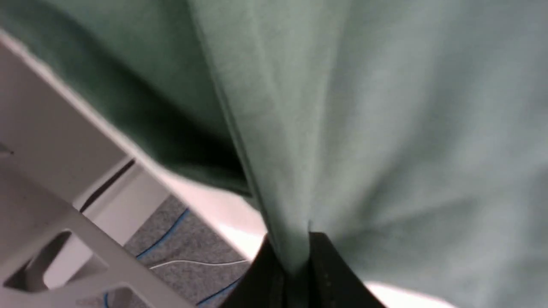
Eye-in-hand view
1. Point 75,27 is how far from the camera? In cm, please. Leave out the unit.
10.8
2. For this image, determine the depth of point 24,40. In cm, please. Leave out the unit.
10.6
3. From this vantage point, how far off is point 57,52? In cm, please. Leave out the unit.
10.9
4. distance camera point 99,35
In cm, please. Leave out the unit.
10.9
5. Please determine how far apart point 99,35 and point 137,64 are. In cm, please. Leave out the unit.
1.3
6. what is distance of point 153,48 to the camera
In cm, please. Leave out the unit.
10.9
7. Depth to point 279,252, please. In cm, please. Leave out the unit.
9.6
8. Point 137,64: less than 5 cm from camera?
no
